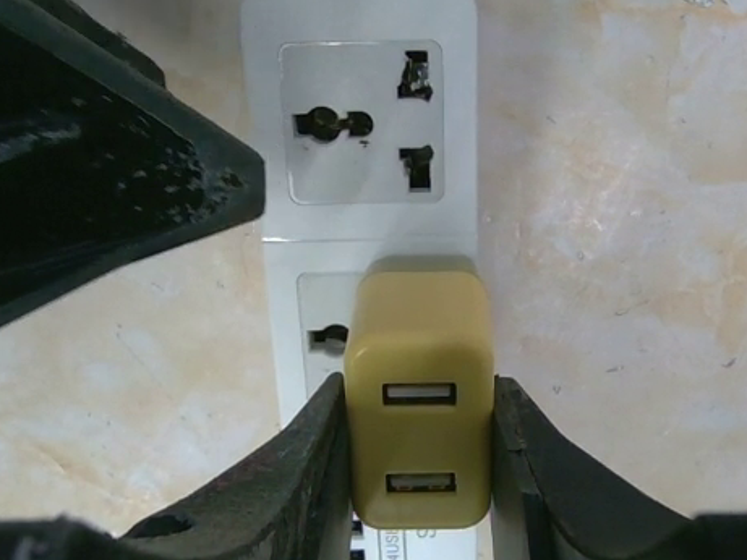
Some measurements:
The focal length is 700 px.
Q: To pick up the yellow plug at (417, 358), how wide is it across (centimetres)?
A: 2.5 centimetres.
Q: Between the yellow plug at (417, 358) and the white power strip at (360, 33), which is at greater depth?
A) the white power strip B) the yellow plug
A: A)
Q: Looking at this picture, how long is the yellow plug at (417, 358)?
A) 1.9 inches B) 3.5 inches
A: A)
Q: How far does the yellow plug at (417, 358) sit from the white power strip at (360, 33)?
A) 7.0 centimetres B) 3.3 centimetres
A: A)
